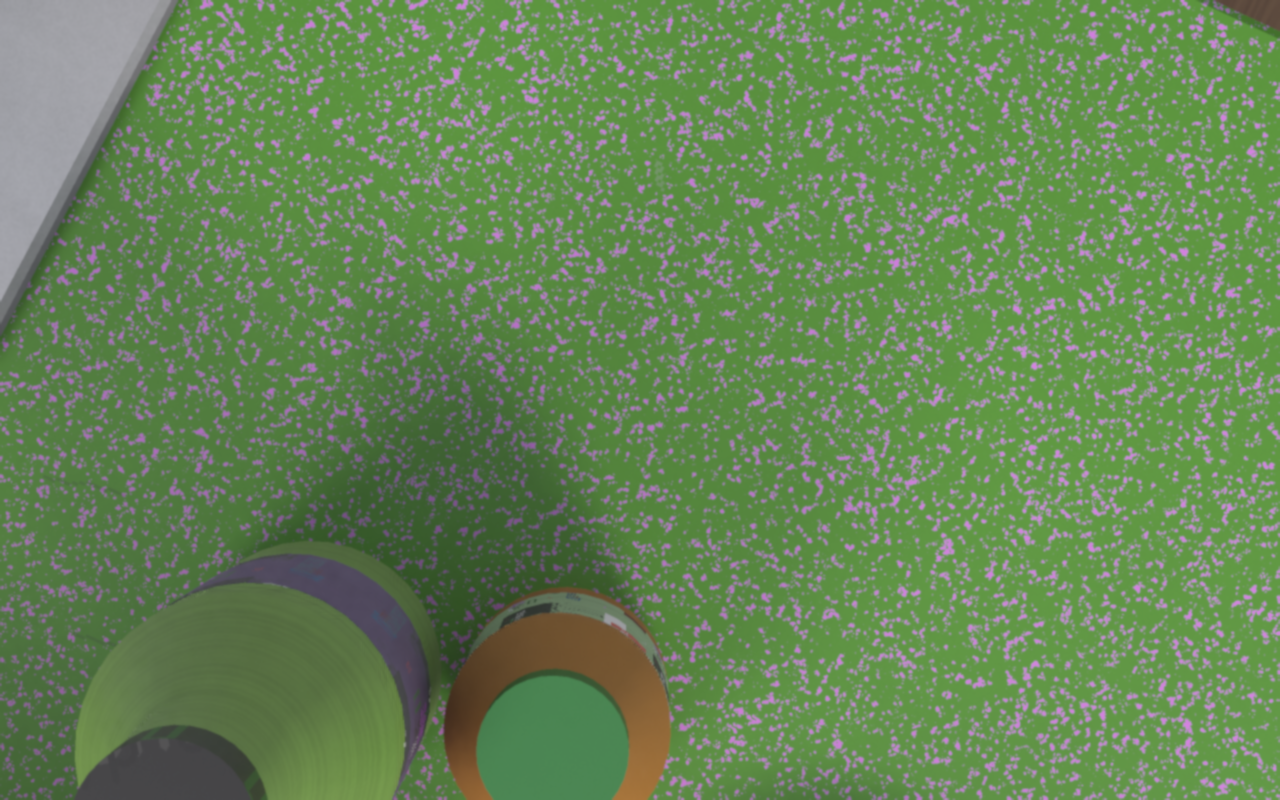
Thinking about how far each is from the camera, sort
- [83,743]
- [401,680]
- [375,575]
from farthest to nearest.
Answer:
[375,575] → [401,680] → [83,743]

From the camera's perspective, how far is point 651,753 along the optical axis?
667 millimetres

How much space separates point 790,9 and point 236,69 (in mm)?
127

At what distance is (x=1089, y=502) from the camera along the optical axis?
2.449ft

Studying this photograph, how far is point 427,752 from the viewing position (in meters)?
0.748

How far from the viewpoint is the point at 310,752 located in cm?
57.6

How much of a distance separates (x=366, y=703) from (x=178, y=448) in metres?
0.161

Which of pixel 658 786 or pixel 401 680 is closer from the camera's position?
pixel 401 680

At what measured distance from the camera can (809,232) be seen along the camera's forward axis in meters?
0.745

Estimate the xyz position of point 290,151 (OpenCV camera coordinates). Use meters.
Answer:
(-0.080, -0.057, 0.744)

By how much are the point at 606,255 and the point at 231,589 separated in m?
0.161

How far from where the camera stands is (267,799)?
0.533 metres

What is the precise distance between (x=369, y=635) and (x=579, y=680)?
0.139 ft

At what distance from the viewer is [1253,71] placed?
2.441 feet

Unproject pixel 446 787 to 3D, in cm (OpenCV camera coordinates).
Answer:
(-4.4, 8.9, 74.8)

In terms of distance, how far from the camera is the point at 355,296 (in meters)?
0.745

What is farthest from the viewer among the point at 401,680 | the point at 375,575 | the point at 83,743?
the point at 375,575

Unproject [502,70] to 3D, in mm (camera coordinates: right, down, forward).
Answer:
(-31, -75, 744)

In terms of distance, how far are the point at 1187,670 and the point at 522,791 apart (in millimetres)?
183

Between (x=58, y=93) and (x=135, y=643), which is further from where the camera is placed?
(x=58, y=93)

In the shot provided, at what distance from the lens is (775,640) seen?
0.747m

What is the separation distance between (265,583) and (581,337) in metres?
0.137
